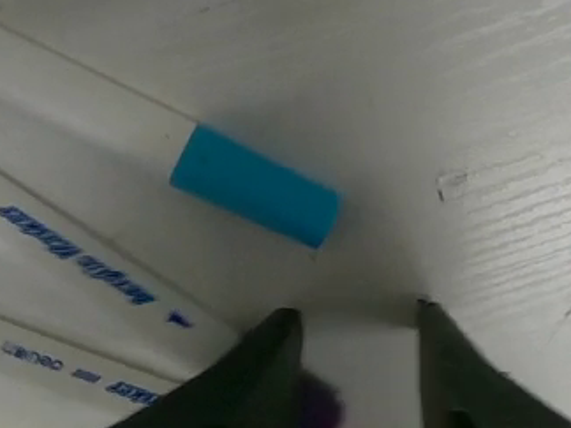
<question>Give me the range from the camera to the blue-capped pen at pixel x=256, y=185. Give it in metres. Leave out the unit.</question>
<answer>0.138</answer>
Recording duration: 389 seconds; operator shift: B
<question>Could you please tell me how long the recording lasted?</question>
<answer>389 seconds</answer>
<question>Depth check: which is nearer the camera, the spot at pixel x=355, y=404 or the spot at pixel x=251, y=152?</question>
<answer>spot at pixel x=251, y=152</answer>
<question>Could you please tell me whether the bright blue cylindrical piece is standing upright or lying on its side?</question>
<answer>The bright blue cylindrical piece is lying on its side.</answer>
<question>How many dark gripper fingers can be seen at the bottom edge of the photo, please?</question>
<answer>Two fingers</answer>
<question>Looking at this photo, what's the depth of the spot at pixel x=386, y=277 (metres)? Leave out the unit.</question>
<answer>0.149</answer>
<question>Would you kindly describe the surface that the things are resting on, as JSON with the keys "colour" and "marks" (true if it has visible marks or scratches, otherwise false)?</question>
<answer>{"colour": "white", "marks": true}</answer>
